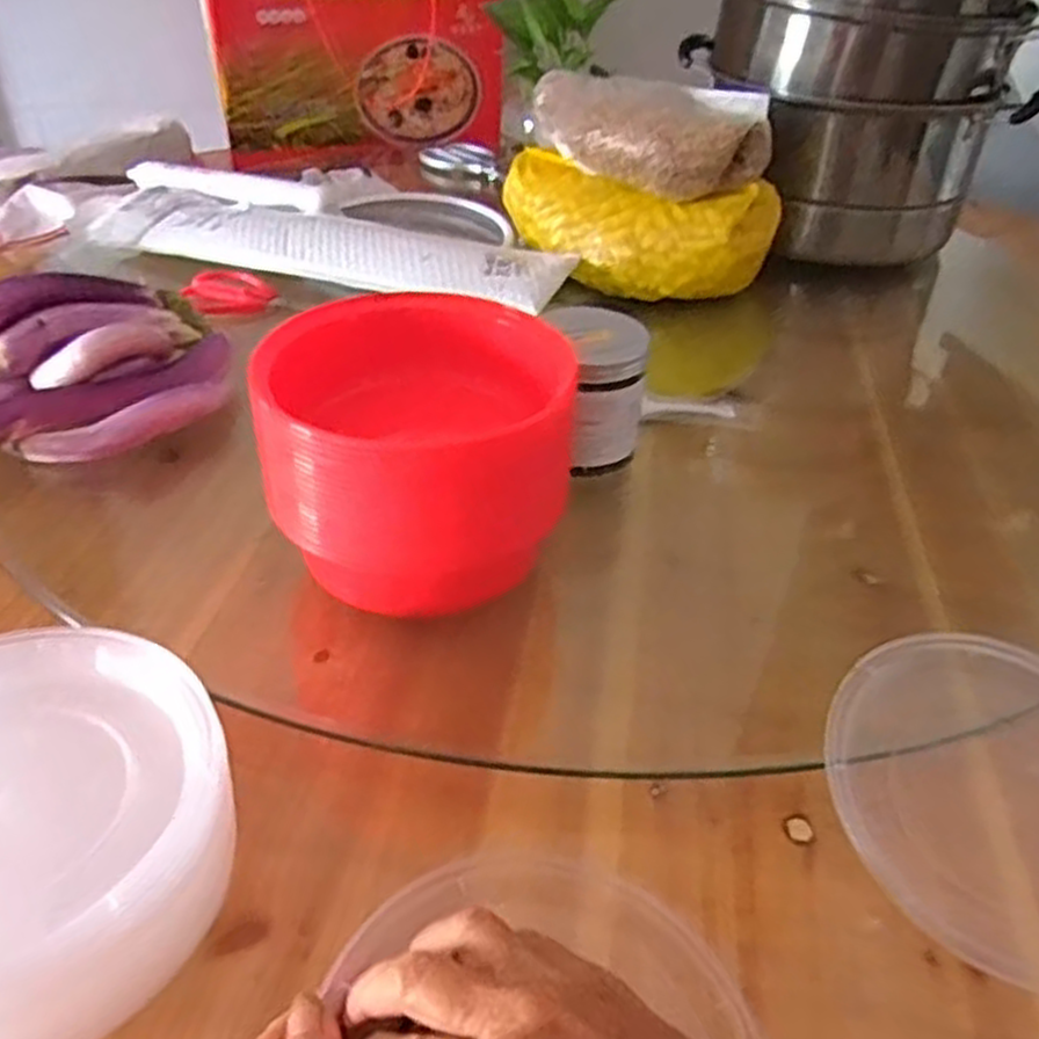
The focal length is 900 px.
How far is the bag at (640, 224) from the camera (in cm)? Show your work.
Edges: (502, 203), (773, 242)
Physical size ≈ 26.0 cm
Size in pixels = sqrt((773 - 502)^2 + (242 - 203)^2) = 274 px
Distance from the camera = focal length * physical size / size in pixels = 900 * 26.0 / 274 = 85.4 cm
